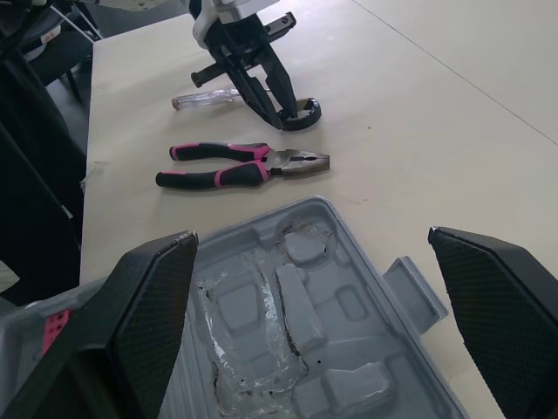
Let me check the distance from the spot at (281, 400) to the spot at (261, 319). (in millimetres)

about 47 mm

In this picture, how far from the camera is the spot at (384, 189), in millimetres?

about 284 mm

120 mm — is the spot at (281, 400) closer than that to the camera?

no

Work out how far the spot at (325, 184) is from the camera's viewpoint. (in millimetres)

about 297 mm

Tell me how far into the scene the spot at (261, 319) sits, measured from the camera. (in millimetres)

about 216 mm

camera to the spot at (213, 50) distance pls
(in millimetres)

about 310 mm

What's the camera's distance to the spot at (357, 203), in millimetres?

about 278 mm

Please estimate how far the spot at (205, 358) lies from the spot at (384, 189). (in millimetres)

about 186 mm

